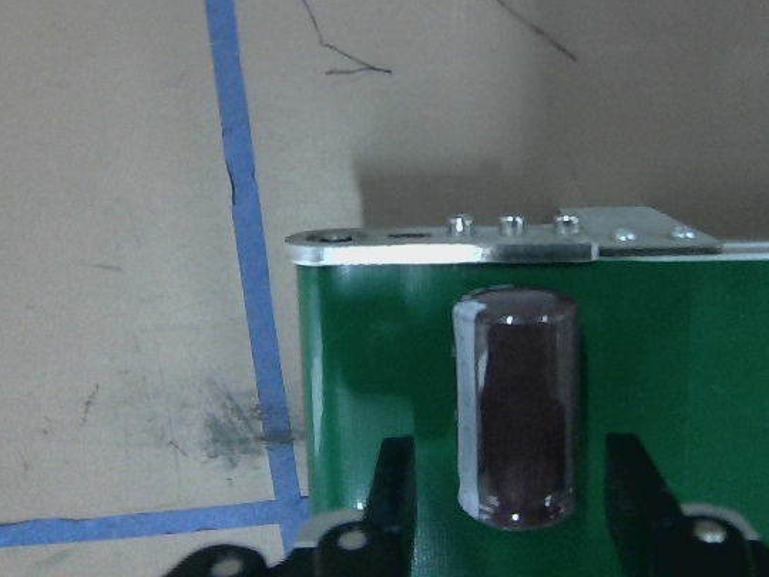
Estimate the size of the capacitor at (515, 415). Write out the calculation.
Actual span ≈ 6.1 cm
Edges: (515, 288), (515, 529)
Span in pixels = 529 − 288 = 241 px
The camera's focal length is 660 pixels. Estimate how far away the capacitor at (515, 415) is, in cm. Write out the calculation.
Depth = focal length × actual span ÷ span in pixels = 660 × 6.1 ÷ 241 = 16.7 cm
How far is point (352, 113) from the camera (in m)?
0.233
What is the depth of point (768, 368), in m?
0.179
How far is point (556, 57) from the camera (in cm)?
23.1
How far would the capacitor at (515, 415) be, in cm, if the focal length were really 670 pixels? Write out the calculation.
Depth = focal length × actual span ÷ span in pixels = 670 × 6.1 ÷ 241 = 17.0 cm
